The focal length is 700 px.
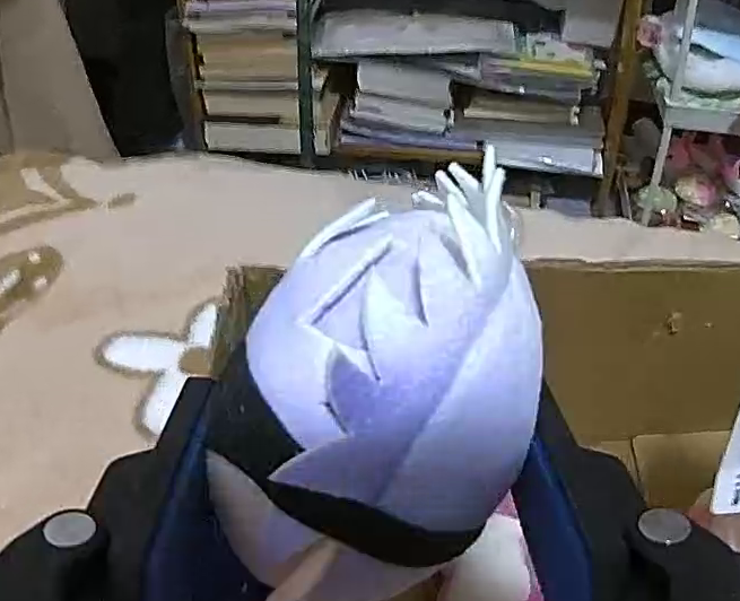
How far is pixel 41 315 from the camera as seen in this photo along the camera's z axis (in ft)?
1.249

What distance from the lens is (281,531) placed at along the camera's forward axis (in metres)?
0.085

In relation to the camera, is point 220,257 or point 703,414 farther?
point 220,257

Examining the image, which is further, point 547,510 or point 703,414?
point 703,414

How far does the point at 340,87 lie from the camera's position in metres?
1.067

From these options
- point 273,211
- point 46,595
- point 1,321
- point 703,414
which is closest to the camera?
point 46,595

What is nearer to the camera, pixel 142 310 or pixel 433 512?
pixel 433 512

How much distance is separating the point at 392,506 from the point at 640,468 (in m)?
0.250

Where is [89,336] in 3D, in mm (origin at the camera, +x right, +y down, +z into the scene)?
(-155, 23, 366)

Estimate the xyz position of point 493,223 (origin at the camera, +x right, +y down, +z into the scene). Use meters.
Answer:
(0.017, -0.010, 0.094)

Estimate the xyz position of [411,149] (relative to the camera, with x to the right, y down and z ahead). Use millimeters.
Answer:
(66, -234, 1068)

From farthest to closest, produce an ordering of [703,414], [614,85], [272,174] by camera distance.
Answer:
[614,85] → [272,174] → [703,414]

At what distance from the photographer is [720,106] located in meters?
0.789

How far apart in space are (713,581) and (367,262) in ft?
0.193

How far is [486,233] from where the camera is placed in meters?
0.093

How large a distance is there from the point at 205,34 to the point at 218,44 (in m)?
0.026

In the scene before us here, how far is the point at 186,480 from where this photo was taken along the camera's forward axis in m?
0.089

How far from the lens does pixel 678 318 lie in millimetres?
253

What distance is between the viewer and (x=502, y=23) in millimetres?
986

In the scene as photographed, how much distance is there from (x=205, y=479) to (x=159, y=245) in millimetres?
358

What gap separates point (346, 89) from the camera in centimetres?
107.8

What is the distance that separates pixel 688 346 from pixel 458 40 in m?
0.825

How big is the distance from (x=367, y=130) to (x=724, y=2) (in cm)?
60.9
